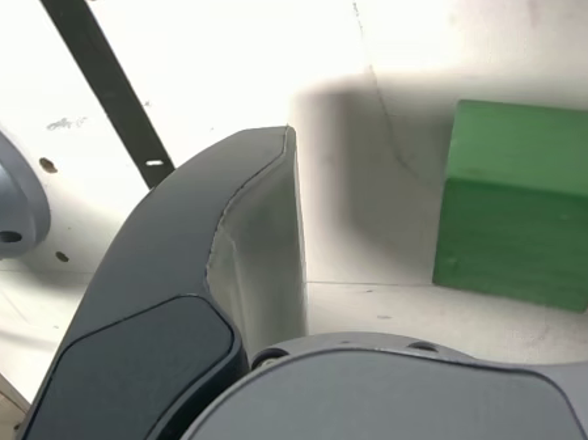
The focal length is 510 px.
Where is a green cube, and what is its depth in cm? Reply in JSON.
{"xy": [536, 185], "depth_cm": 11.8}
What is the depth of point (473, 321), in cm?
20.8
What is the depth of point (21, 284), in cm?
32.5
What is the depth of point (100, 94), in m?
0.201
